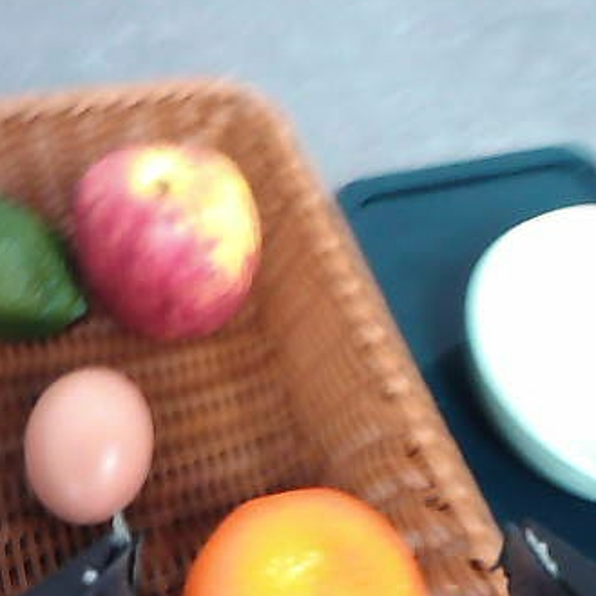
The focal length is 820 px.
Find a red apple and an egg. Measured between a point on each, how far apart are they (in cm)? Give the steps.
Red apple: at (167, 212), depth ≈ 29.9 cm
Egg: at (89, 424), depth ≈ 28.5 cm
Difference across the image ≈ 8.0 cm
Depth difference = 29.9 − 28.5 = 1.4 cm
Total distance = √(difference across the image² + depth difference²) = √(8.0² + 1.4²) = 8.1 cm
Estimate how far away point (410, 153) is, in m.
0.451
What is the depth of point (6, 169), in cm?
34.6
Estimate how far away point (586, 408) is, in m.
0.383
